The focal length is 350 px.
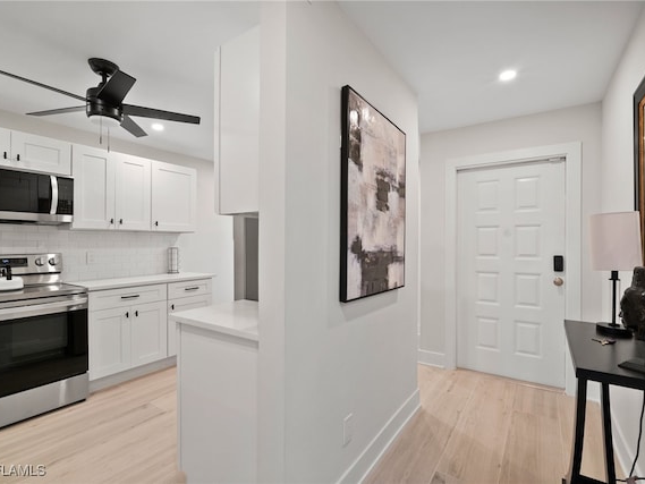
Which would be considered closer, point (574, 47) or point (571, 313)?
point (574, 47)

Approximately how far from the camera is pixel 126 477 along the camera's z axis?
1915 mm

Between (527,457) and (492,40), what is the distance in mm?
2439

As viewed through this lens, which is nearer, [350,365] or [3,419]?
[350,365]

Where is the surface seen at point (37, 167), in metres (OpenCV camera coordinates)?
(-2.38, -0.63, 2.96)

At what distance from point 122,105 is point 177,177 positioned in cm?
173

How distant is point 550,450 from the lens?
2.09 meters

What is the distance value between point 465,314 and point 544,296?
27.7 inches

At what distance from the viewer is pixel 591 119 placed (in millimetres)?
2777

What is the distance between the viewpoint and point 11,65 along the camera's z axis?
2337 mm

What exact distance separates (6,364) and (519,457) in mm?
3437

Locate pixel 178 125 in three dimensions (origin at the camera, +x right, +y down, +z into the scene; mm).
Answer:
(-1408, -1145, 3434)

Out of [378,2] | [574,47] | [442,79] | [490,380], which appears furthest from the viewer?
[490,380]

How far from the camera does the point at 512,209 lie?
124 inches

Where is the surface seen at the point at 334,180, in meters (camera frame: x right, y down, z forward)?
(0.06, -0.30, 1.67)

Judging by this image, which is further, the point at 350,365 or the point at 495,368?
the point at 495,368

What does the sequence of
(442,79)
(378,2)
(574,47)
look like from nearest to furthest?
1. (378,2)
2. (574,47)
3. (442,79)

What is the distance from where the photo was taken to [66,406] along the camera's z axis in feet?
9.09

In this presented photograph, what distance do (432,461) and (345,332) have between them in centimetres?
100

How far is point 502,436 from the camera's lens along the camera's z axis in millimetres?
2231

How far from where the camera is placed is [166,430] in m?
2.39

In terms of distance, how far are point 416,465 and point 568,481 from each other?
738 millimetres

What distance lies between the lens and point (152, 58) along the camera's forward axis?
7.37ft
